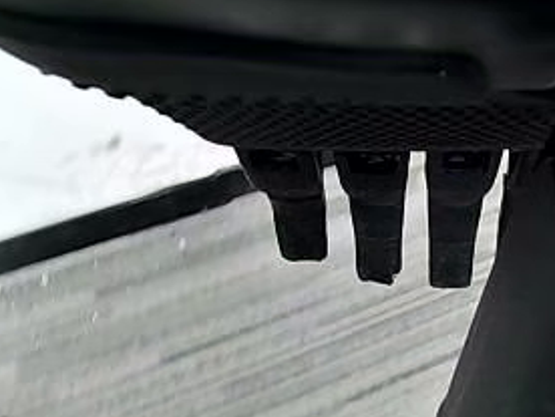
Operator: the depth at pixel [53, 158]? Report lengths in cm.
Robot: About 79.1 centimeters from the camera.
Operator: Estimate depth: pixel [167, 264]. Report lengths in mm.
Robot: Somewhere near 791 millimeters.
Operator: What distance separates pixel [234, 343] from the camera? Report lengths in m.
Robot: Around 0.707 meters.
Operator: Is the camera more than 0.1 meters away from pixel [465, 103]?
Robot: no
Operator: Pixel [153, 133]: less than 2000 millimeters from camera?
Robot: yes
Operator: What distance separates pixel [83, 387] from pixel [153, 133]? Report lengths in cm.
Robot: Approximately 30.1 centimeters.
